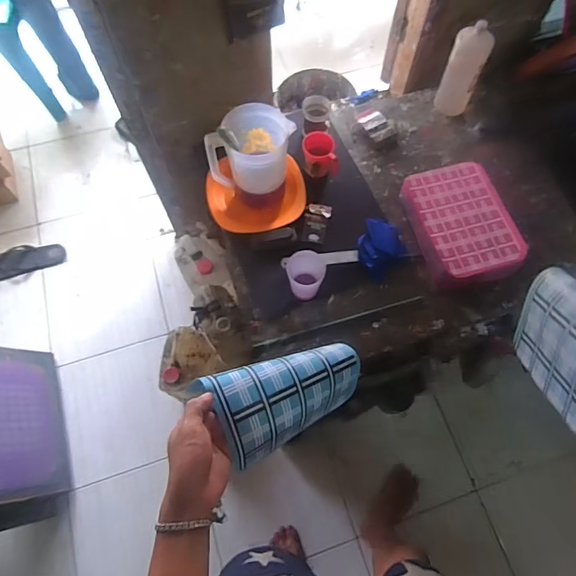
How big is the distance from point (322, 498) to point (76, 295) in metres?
1.198

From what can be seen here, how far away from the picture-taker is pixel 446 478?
59.41 inches

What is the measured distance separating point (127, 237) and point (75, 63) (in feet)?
3.019

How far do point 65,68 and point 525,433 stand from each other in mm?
2487

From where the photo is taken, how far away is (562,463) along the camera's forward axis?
57.50 inches

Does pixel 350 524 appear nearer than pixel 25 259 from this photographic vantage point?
Yes

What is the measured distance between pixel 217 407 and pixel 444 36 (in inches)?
46.59

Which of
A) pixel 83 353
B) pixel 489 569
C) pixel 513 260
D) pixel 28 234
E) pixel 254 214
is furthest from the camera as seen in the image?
pixel 28 234

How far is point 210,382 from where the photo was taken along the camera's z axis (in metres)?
0.533

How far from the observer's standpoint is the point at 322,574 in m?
1.382

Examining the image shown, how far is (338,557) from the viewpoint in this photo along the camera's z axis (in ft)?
4.592

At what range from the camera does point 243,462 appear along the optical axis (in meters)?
0.564

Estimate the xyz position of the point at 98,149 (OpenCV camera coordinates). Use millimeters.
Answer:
(-908, -673, 2155)

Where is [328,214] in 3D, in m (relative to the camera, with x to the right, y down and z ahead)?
(0.099, -0.177, 1.043)

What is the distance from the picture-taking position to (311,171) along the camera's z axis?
3.745ft

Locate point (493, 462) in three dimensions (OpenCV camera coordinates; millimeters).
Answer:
(705, 594, 1506)

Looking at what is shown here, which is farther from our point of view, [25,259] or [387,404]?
[25,259]

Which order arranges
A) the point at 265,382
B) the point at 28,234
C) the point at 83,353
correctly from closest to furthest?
the point at 265,382, the point at 83,353, the point at 28,234

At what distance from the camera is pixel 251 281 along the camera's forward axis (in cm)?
106.0

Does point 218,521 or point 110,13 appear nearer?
point 110,13

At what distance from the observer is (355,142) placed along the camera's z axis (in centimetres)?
118.4

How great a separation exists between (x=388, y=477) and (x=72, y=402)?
1122 millimetres

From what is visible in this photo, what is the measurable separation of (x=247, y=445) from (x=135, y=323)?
1301mm
